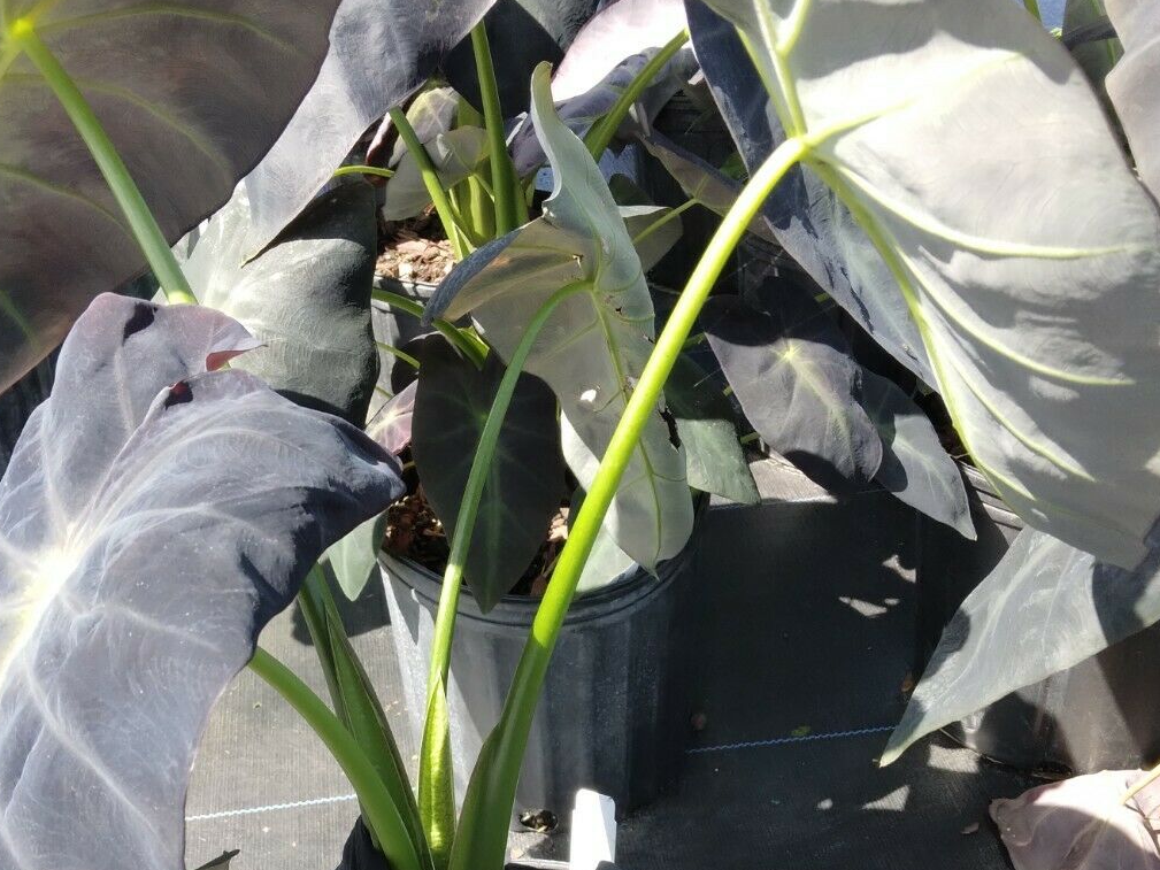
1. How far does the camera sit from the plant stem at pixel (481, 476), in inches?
29.1 inches
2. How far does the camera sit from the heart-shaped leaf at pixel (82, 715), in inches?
19.2 inches
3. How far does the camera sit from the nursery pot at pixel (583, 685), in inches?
43.1 inches
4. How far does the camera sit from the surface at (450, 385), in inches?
38.3 inches
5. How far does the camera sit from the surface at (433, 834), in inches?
28.6 inches
